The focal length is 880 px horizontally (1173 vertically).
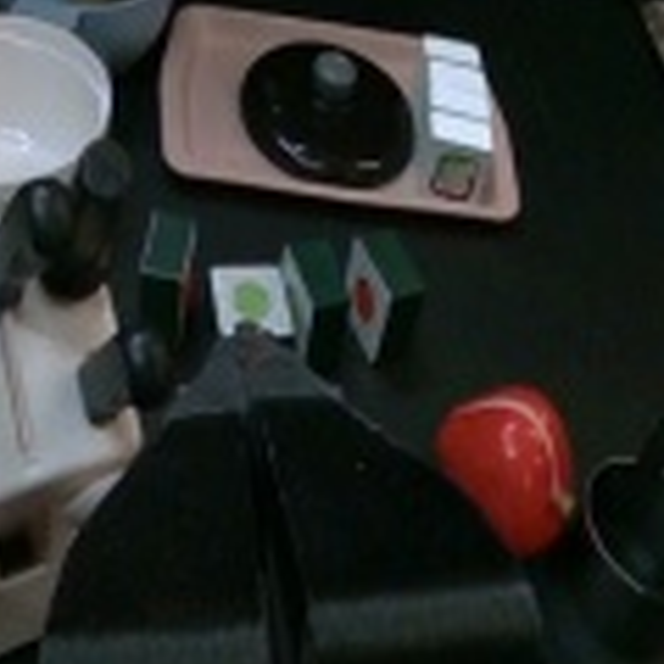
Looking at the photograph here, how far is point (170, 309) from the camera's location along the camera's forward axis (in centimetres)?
40.6

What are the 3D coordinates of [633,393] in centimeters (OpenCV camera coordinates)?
(15.2, 2.2, 46.8)

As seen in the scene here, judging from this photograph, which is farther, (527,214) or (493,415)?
(527,214)

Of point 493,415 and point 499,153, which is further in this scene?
point 499,153

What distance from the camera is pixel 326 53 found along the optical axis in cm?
55.0

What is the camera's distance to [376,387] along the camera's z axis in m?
0.436

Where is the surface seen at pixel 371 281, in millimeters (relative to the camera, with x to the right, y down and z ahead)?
(18, -19, 433)

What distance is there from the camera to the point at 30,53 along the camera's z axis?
1.544 feet

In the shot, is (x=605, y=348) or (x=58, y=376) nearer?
(x=58, y=376)

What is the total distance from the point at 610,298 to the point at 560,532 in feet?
0.521

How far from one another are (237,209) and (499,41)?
25.3 centimetres

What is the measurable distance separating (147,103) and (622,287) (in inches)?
11.35

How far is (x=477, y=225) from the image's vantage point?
20.40 inches

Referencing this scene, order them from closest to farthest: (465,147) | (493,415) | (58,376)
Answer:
(58,376) → (493,415) → (465,147)

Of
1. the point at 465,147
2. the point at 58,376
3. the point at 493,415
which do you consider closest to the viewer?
the point at 58,376

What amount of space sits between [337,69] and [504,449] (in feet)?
0.788

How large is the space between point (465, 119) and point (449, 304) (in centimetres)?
9.0

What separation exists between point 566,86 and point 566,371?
0.213 metres

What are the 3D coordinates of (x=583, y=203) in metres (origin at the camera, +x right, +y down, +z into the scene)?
(0.151, -0.060, 0.550)

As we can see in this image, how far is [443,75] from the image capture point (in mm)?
536

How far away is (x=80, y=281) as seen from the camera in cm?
24.9

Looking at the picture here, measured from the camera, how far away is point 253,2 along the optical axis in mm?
607

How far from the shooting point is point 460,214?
51.5 centimetres
